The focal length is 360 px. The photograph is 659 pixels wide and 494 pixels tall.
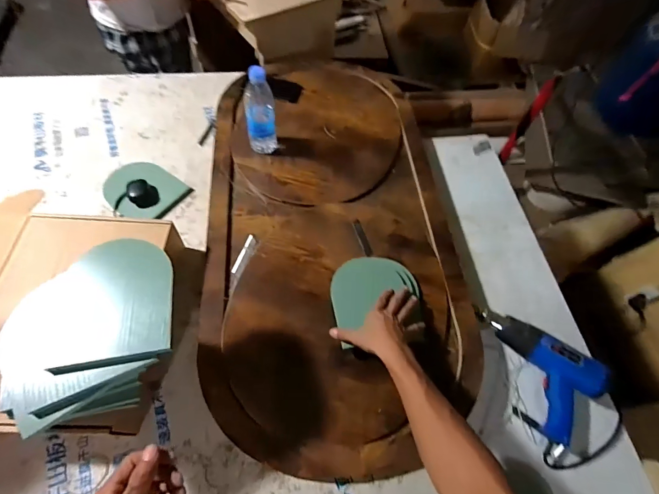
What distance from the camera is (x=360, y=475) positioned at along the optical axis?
609 mm

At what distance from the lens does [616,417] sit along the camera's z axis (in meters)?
0.76

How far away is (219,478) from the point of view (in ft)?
2.00

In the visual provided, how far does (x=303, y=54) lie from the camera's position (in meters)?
1.28

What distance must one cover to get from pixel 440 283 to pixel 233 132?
657mm

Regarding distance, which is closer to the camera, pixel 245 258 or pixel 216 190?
pixel 245 258

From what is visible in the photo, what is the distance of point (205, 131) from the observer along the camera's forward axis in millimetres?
1013

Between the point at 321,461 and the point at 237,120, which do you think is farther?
the point at 237,120

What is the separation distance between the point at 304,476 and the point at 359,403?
0.15 meters

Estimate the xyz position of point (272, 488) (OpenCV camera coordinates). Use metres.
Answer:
(-0.095, 0.401, 0.602)

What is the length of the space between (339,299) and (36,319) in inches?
18.27

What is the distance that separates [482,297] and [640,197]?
1.76 meters

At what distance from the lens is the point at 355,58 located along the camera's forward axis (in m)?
2.57

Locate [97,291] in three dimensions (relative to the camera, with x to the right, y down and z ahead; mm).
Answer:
(-315, 60, 498)

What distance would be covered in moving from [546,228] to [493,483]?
1.82 m

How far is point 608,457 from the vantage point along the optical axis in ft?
2.51

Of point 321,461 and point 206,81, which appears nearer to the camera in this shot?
point 321,461

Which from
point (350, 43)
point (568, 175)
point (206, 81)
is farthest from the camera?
point (350, 43)

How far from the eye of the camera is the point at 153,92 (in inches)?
42.39

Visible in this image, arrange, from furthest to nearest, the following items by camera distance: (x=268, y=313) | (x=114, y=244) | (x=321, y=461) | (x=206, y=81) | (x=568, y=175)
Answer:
(x=568, y=175) → (x=206, y=81) → (x=268, y=313) → (x=321, y=461) → (x=114, y=244)

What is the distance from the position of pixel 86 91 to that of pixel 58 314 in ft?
2.69

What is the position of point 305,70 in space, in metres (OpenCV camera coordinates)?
(-0.073, -0.541, 1.122)

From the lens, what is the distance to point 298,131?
1.02m
